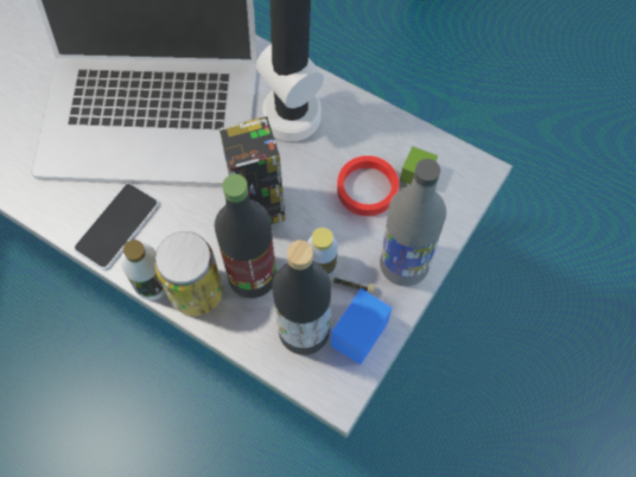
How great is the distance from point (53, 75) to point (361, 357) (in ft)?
2.360

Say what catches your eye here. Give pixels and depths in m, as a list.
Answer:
- jar (189, 273): 1.133 m
- bottle (245, 240): 1.082 m
- laptop (144, 64): 1.422 m

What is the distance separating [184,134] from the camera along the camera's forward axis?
1366 millimetres

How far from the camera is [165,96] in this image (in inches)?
54.90

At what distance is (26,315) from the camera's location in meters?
2.189

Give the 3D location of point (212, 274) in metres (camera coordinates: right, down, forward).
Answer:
(-0.147, 0.051, 1.164)

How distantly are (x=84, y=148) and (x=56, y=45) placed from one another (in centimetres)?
19.9

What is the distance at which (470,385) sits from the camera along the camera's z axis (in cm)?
211.9

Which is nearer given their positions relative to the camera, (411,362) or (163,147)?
(163,147)

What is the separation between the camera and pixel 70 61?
1.426m

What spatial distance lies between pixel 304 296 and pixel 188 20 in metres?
0.562

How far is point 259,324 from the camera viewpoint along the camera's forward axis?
1.249 m

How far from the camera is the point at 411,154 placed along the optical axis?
1.314 metres

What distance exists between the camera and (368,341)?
116.6cm

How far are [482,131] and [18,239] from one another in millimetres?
1340

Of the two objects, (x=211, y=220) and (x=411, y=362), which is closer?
(x=211, y=220)

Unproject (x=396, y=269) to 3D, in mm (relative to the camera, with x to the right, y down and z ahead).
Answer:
(114, 45, 1222)
